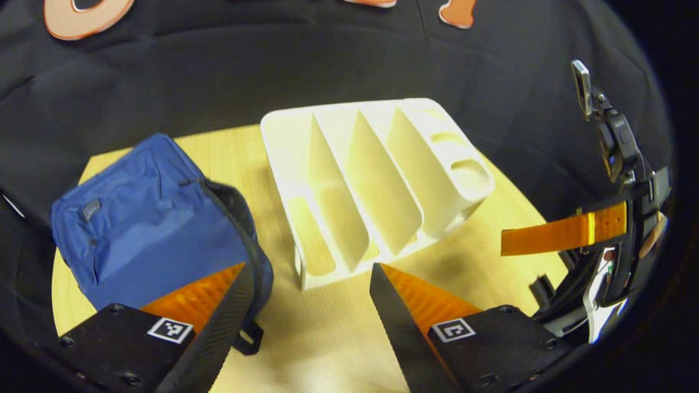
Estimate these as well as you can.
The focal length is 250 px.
Operator: whether the spot at (466, 264) is farther from the viewer than the spot at (187, 220)
Robot: yep
Operator: I want the one farther from the camera, the spot at (303, 178) or the wooden table at (314, 350).
Robot: spot at (303, 178)
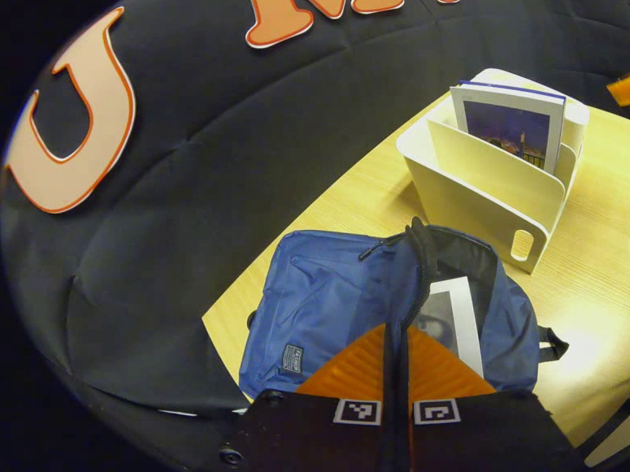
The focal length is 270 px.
Operator: whether the spot at (562, 149) is farther from the viewer than the spot at (416, 404)
Robot: yep
Operator: I want the one farther from the camera, the spot at (512, 54) or the spot at (490, 88).
Robot: spot at (512, 54)
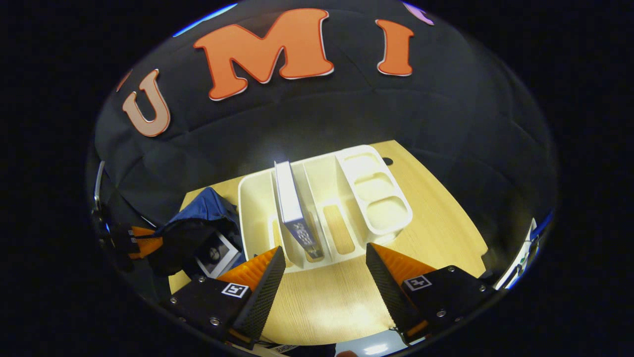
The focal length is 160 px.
Operator: whether the bookshelf at (322, 208) is farther from the viewer than the spot at (356, 216)
Robot: yep
Operator: I want the one farther from the camera, the spot at (248, 187) or the spot at (254, 250).
Robot: spot at (248, 187)
